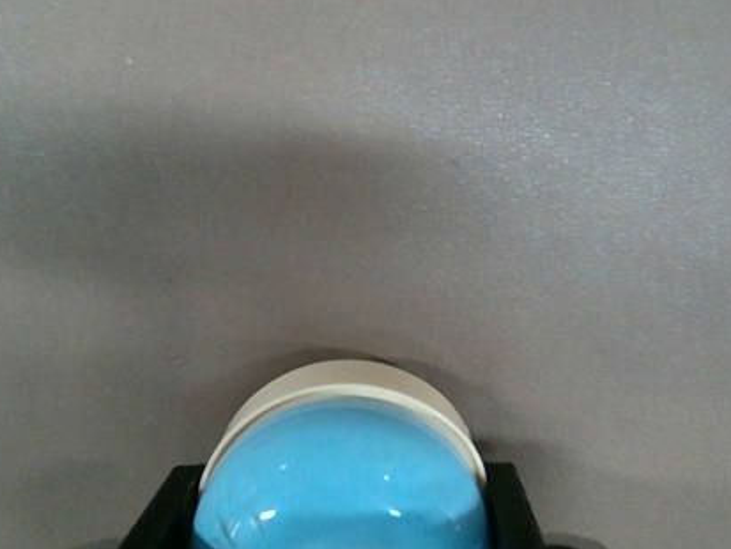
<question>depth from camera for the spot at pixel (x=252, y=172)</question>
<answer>Approx. 6.0 in</answer>
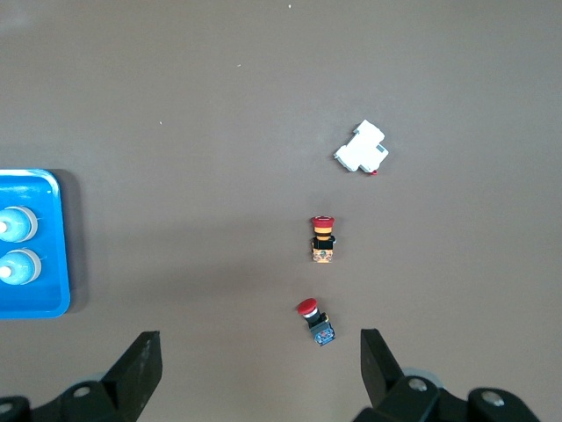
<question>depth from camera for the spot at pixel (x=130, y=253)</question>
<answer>Approx. 24.2 in</answer>
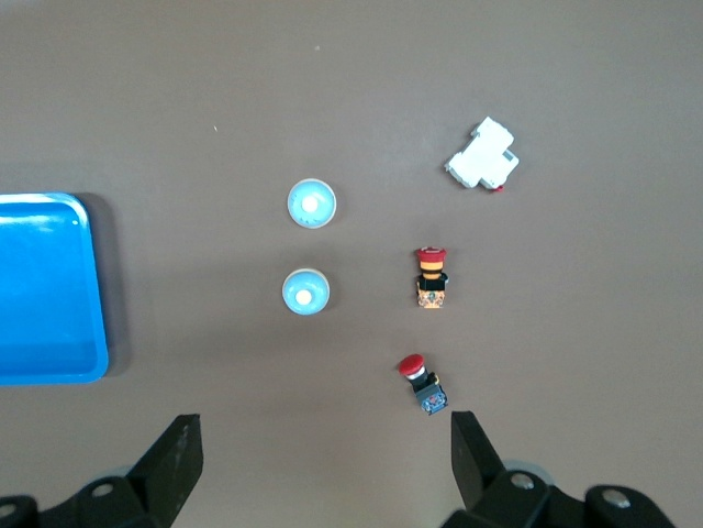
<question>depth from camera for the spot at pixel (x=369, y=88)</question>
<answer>Approx. 21.4 in</answer>
